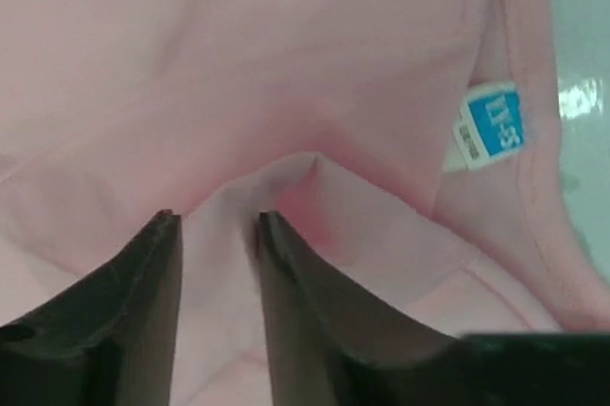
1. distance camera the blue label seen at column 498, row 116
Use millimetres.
about 182mm
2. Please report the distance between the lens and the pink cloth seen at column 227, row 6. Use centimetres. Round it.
about 19cm
